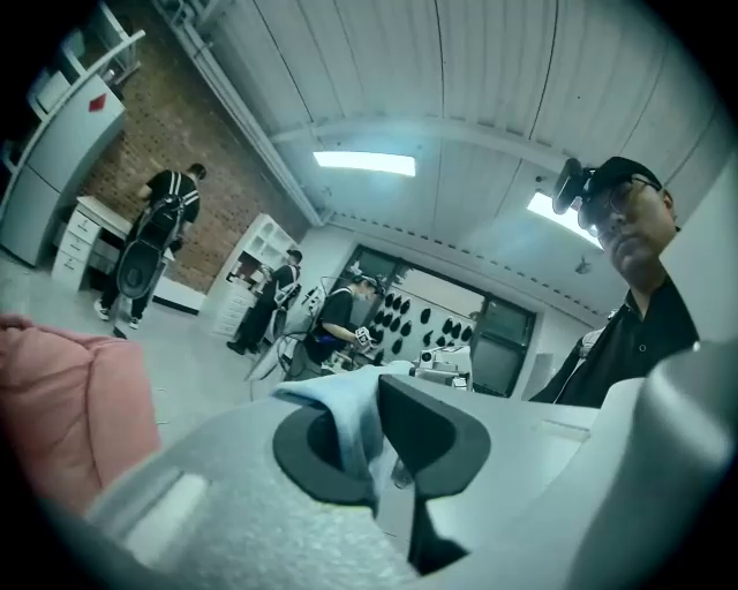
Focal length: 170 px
In this image, the depth of point (249, 349) is roughly 7.0 feet.
With point (241, 322) set to zero depth, point (427, 259) sits at 2.4 feet.
Point (276, 186) sits 8.2 feet from the camera.
